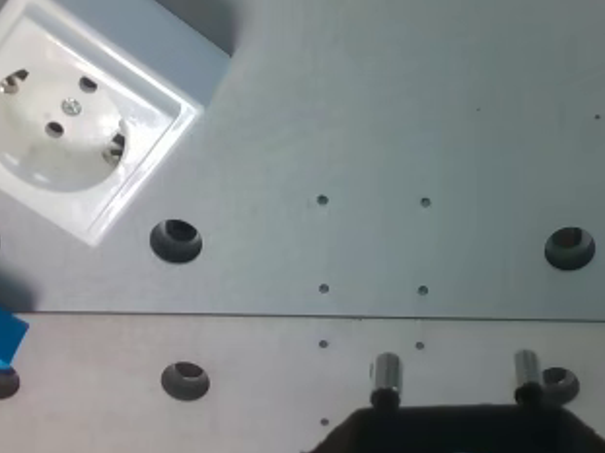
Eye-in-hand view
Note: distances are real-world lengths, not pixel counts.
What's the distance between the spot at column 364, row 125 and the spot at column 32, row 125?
About 4.0 in
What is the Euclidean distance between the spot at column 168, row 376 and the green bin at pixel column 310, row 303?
There isn't a green bin in this view.
